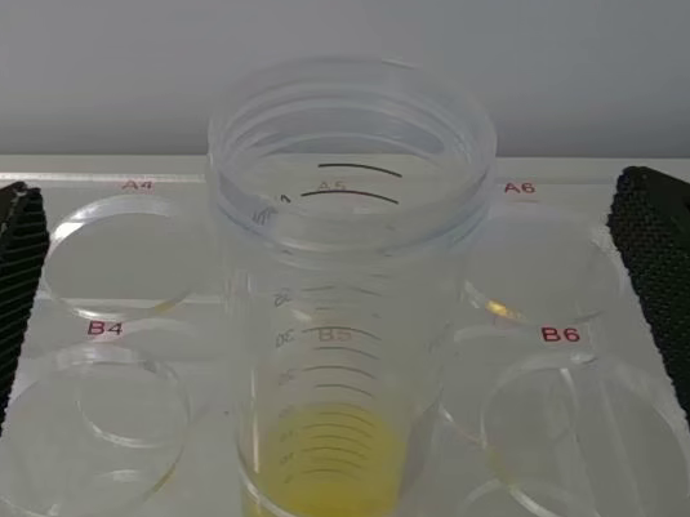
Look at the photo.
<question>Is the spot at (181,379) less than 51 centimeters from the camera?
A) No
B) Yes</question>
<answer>B</answer>
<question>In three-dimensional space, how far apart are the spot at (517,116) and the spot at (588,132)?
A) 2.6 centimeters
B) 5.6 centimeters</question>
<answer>A</answer>
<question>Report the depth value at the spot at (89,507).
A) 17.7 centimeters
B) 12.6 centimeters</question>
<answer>A</answer>
